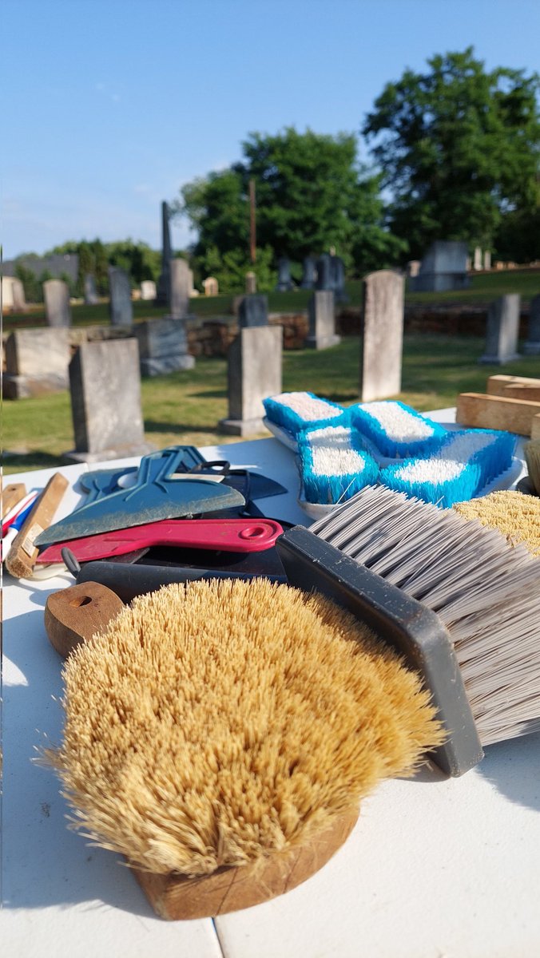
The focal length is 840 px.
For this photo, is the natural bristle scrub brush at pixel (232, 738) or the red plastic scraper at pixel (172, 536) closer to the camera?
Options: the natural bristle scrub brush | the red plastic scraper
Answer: the natural bristle scrub brush
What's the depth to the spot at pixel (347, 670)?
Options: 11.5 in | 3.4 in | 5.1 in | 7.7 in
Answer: 11.5 in
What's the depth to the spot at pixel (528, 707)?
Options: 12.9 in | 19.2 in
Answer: 12.9 in
